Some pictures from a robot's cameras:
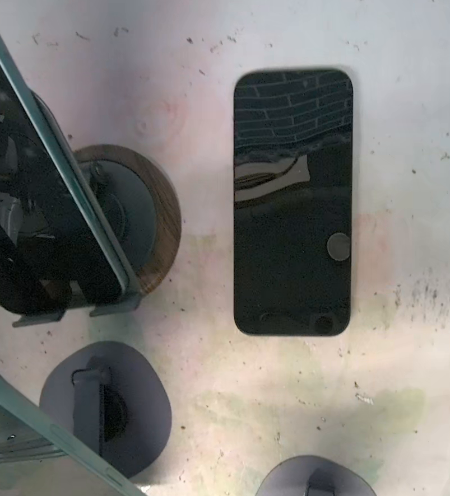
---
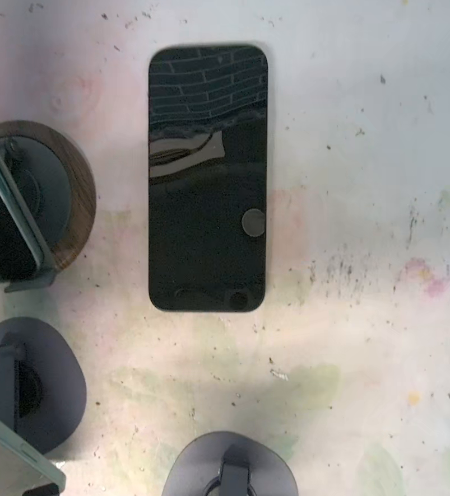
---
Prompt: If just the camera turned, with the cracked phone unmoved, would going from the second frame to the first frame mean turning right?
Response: no

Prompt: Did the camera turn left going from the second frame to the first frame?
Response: yes

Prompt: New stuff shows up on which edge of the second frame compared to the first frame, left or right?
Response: right

